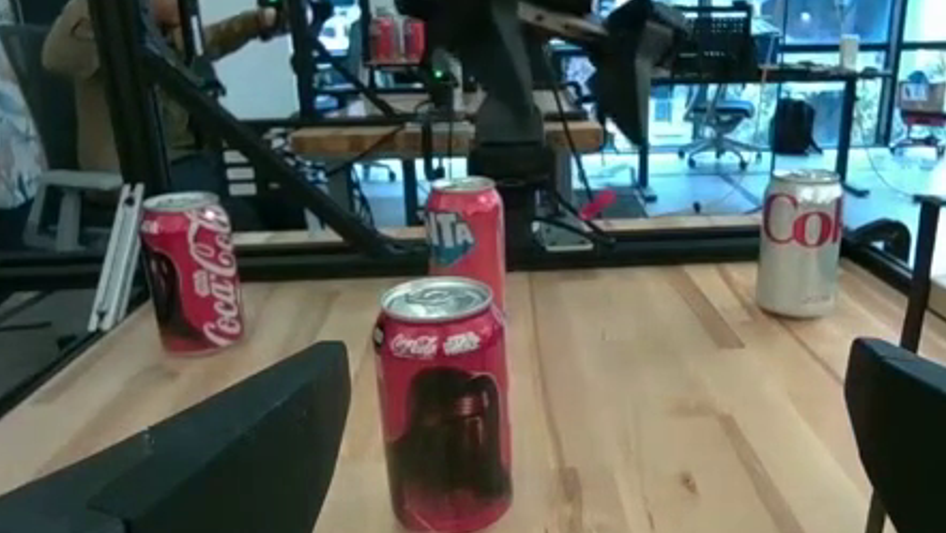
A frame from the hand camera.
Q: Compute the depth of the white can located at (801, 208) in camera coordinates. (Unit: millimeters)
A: 594 mm
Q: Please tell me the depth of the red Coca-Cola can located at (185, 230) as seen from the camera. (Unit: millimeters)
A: 575 mm
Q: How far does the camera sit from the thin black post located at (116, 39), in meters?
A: 0.768 m
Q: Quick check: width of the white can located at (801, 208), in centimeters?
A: 6.5 cm
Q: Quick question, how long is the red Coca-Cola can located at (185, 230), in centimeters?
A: 13.9 cm
